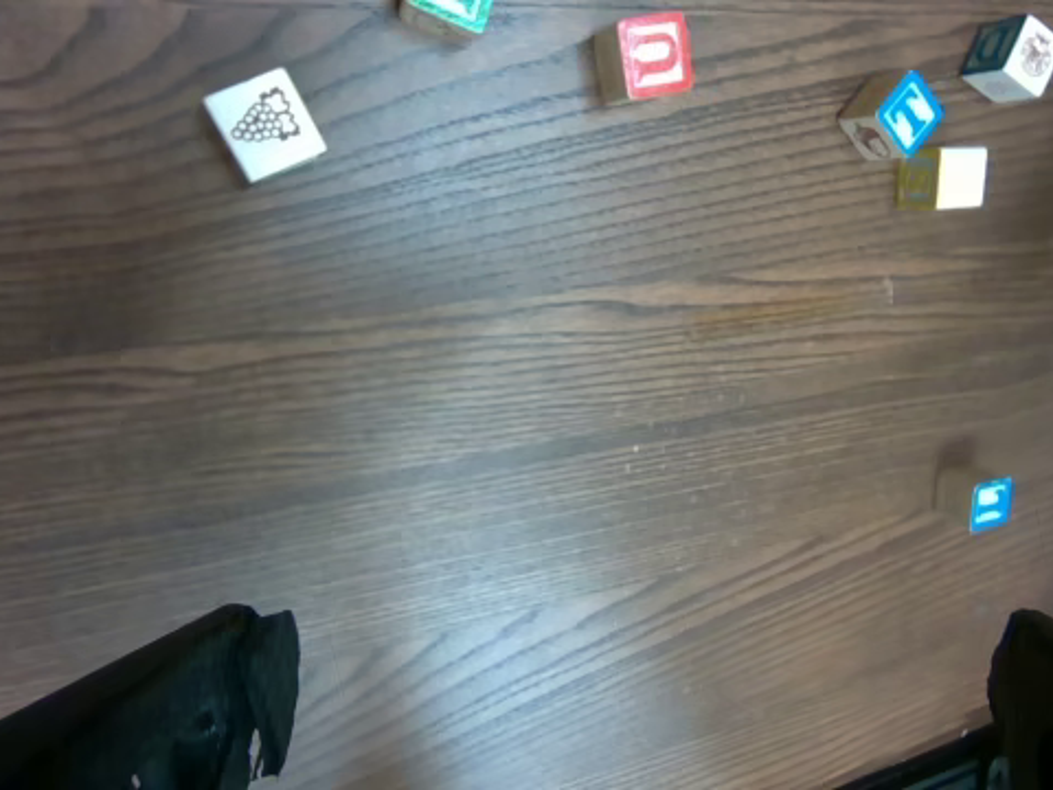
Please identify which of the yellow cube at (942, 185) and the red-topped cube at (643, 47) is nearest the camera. The red-topped cube.
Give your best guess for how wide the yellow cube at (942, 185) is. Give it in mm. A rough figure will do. 30 millimetres.
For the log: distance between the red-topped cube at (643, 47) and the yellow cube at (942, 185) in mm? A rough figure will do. 173 millimetres.
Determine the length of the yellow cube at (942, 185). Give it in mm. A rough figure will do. 44 millimetres.
